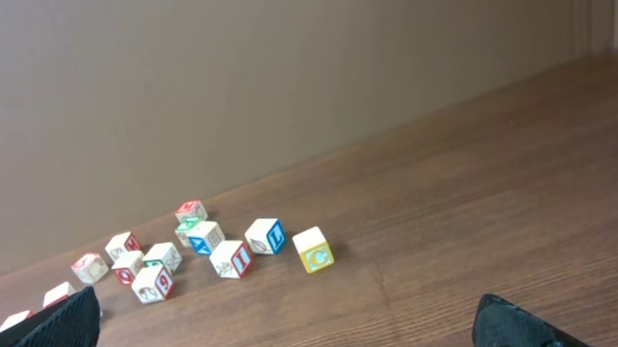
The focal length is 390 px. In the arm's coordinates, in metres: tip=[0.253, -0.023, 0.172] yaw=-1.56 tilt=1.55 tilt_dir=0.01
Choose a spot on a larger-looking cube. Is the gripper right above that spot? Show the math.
Larger-looking cube: at (264, 235)
Where the gripper would land: below the picture
Gap right in the picture ≈ -0.086 m
Gap up in the picture ≈ 0.289 m
Picture right, in the arm's axes = (cos(yaw), sin(yaw)) = (cos(-1.56), sin(-1.56)) = (0.011, -1.000)
Picture up, in the arm's axes = (-sin(yaw), cos(yaw)) = (1.000, 0.011)
Move = gap right × picture right + gap up × picture up = -0.086 × (0.011, -1.000) + 0.289 × (1.000, 0.011) = (0.288, 0.089) m
Target = tip + move = (0.253, -0.023) + (0.288, 0.089) = (0.541, 0.066) m
Distance to move = √(0.288² + 0.089²) = 0.301 m
Lined up (within 0.02 m)? 0.301 ≥ 0.02, so no
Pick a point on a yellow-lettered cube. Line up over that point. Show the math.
Yellow-lettered cube: at (310, 243)
Where the gripper would land: below the picture
Gap right in the picture ≈ -0.033 m
Gap up in the picture ≈ 0.247 m
Picture right, in the arm's axes = (cos(yaw), sin(yaw)) = (cos(-1.56), sin(-1.56)) = (0.011, -1.000)
Picture up, in the arm's axes = (-sin(yaw), cos(yaw)) = (1.000, 0.011)
Move = gap right × picture right + gap up × picture up = -0.033 × (0.011, -1.000) + 0.247 × (1.000, 0.011) = (0.247, 0.036) m
Target = tip + move = (0.253, -0.023) + (0.247, 0.036) = (0.500, 0.013) m
Distance to move = √(0.247² + 0.036²) = 0.250 m
Lined up before moving (within 0.02 m)? 0.250 ≥ 0.02, so no
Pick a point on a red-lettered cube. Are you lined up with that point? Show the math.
Red-lettered cube: at (126, 268)
Where the gripper would land: below the picture
Gap right in the picture ≈ -0.274 m
Gap up in the picture ≈ 0.313 m
Picture right, in the arm's axes = (cos(yaw), sin(yaw)) = (cos(-1.56), sin(-1.56)) = (0.011, -1.000)
Picture up, in the arm's axes = (-sin(yaw), cos(yaw)) = (1.000, 0.011)
Move = gap right × picture right + gap up × picture up = -0.274 × (0.011, -1.000) + 0.313 × (1.000, 0.011) = (0.310, 0.277) m
Target = tip + move = (0.253, -0.023) + (0.310, 0.277) = (0.563, 0.254) m
Distance to move = √(0.310² + 0.277²) = 0.416 m
Lined up (within 0.02 m)? 0.416 ≥ 0.02, so no
